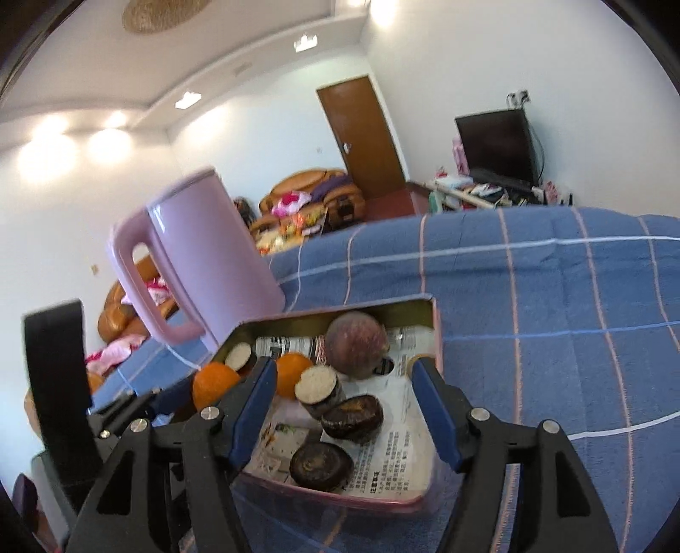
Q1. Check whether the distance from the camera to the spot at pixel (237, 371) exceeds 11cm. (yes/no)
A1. yes

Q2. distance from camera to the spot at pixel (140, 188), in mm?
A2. 2725mm

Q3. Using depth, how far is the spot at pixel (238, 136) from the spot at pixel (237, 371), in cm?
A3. 438.3cm

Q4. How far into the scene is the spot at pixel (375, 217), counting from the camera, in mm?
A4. 3182mm

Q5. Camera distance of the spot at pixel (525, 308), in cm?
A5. 18.7cm

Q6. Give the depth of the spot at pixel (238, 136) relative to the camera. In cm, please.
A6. 340.3cm

